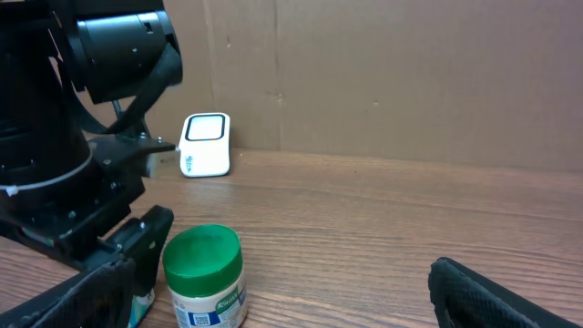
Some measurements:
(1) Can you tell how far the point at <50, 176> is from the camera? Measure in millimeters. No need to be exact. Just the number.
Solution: 179
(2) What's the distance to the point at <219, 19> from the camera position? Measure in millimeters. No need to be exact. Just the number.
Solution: 574
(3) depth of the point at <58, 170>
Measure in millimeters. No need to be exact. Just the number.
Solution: 181
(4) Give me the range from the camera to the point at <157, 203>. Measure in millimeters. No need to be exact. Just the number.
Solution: 473
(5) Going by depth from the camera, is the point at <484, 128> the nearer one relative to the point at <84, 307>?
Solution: No
